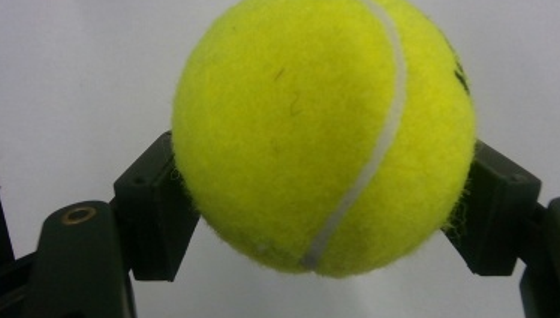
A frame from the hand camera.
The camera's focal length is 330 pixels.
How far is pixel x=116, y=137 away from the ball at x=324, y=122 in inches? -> 7.8 in
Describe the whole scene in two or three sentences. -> A fuzzy yellow-green tennis ball with a curved white seam sits between the two black fingers of a gripper. The background is a plain, pale grey or white surface.
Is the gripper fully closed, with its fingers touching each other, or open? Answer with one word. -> Open
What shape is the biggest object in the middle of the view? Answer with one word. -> Round
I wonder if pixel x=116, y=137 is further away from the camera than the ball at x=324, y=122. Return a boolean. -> true
